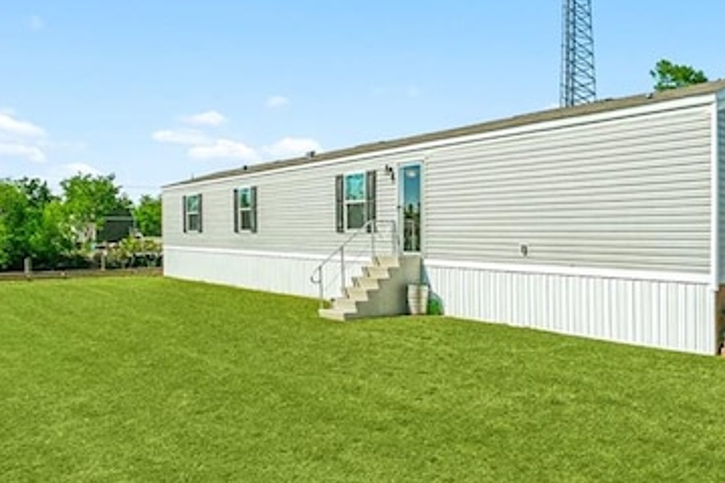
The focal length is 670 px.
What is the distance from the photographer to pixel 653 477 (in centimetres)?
451

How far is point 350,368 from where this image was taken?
861 cm

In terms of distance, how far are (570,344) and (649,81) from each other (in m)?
23.6

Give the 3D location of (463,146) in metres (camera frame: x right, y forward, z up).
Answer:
(2.04, 13.17, 1.89)

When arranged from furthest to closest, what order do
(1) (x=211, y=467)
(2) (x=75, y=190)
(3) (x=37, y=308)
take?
(2) (x=75, y=190)
(3) (x=37, y=308)
(1) (x=211, y=467)

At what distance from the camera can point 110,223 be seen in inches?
2461

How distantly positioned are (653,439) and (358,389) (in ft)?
10.8

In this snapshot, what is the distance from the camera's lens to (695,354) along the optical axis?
8.66 meters

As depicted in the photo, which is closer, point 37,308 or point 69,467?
point 69,467

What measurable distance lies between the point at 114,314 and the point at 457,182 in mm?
7761

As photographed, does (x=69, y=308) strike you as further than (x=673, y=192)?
Yes

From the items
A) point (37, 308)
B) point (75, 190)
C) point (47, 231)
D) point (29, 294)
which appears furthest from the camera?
point (75, 190)

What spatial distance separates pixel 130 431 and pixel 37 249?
90.2ft

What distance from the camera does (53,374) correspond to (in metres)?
8.94

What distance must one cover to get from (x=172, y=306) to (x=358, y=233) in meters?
4.59

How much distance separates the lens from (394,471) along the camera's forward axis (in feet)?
16.2

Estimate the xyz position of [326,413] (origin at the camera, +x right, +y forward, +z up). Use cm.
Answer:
(-32, 661, -166)

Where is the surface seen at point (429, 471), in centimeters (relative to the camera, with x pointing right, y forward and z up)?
(50, 492, -169)

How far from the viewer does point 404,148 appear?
48.5 feet

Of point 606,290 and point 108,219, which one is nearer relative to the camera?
point 606,290

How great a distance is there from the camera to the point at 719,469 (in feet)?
15.0

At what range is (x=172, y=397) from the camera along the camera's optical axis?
7530 millimetres

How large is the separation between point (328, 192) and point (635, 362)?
1047 cm
